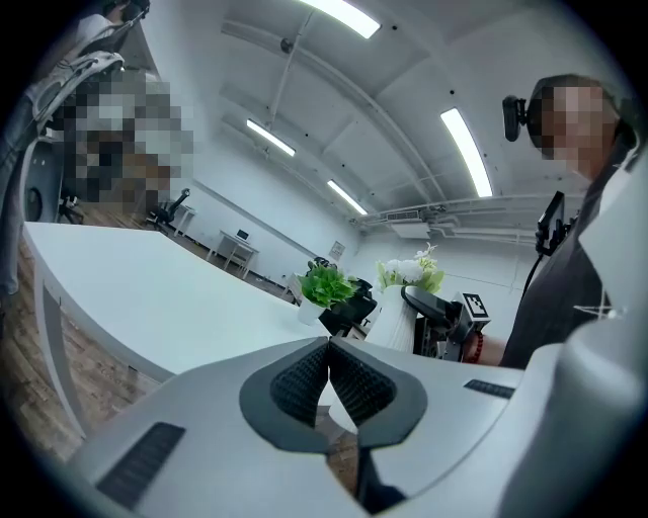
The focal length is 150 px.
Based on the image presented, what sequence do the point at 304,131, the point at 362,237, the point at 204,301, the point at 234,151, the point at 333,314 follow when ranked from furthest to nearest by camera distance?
the point at 362,237
the point at 234,151
the point at 304,131
the point at 333,314
the point at 204,301

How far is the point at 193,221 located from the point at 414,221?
5.746 m

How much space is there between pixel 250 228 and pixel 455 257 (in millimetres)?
5241

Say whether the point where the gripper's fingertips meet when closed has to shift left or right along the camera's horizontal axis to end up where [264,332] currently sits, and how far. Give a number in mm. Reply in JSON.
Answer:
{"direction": "left", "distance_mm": 182}

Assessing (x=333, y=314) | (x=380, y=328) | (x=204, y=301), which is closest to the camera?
(x=380, y=328)

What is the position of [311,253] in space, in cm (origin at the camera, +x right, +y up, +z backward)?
(-51.0, 21.3, -492.0)

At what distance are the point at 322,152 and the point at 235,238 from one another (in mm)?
2970

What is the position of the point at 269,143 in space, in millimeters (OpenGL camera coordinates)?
(-1573, 3221, -3454)

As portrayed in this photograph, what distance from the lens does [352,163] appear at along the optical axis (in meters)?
3.240

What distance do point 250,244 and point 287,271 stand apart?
1.388 metres

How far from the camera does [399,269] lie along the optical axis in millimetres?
275

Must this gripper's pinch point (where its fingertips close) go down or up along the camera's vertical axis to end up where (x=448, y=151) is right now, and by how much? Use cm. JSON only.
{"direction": "up", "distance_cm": 185.2}

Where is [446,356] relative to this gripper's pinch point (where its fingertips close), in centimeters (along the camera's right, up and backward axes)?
(17.9, -9.9, -7.0)

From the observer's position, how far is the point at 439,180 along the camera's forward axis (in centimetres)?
239.2

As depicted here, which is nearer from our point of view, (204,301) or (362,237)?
(204,301)

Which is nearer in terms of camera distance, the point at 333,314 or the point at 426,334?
the point at 426,334

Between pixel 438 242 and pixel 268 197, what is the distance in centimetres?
474.5

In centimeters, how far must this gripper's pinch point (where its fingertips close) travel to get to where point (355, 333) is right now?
122.7

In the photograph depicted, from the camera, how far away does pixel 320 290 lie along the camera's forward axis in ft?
1.836

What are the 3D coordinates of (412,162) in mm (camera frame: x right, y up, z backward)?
(1625, 1864, -2396)

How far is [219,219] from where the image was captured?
3.787m

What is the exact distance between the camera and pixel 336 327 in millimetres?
1299

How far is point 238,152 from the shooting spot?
11.981ft

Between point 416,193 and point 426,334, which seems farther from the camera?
point 416,193

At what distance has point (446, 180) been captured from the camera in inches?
90.73

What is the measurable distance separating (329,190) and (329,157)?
3.755 feet

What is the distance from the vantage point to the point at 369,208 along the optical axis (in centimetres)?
408.1
